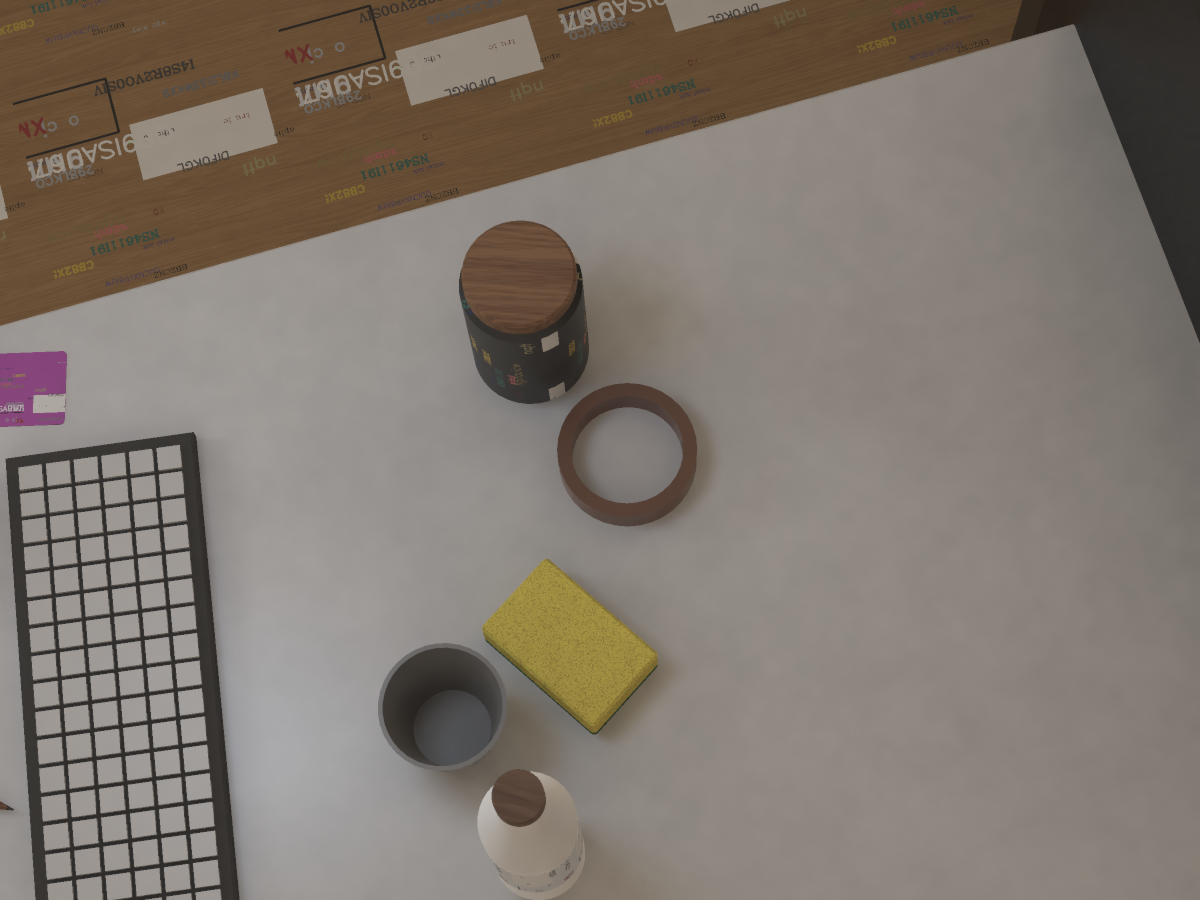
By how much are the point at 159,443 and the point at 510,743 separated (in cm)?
31.8

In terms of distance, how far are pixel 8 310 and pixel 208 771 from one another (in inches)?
48.29

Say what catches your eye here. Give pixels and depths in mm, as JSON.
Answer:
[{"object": "bottle", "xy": [532, 834], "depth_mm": 1407}]

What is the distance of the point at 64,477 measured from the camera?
165.4 cm

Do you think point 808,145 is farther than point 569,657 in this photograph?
Yes

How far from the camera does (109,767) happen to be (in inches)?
62.73

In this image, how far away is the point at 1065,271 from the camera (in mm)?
1697

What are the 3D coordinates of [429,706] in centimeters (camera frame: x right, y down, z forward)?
(-11.3, 17.0, 161.3)

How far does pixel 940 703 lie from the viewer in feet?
5.275

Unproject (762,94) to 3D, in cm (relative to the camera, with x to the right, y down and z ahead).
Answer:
(18.4, -40.2, 274.8)

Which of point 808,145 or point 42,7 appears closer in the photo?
point 808,145

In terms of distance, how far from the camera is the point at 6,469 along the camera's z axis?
1662mm

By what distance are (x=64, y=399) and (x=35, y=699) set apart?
216 mm

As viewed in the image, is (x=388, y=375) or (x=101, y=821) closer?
(x=101, y=821)

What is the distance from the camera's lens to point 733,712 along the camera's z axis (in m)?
1.610

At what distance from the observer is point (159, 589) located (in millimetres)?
1629

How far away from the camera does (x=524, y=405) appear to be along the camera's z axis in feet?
5.507

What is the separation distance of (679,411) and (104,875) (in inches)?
19.19
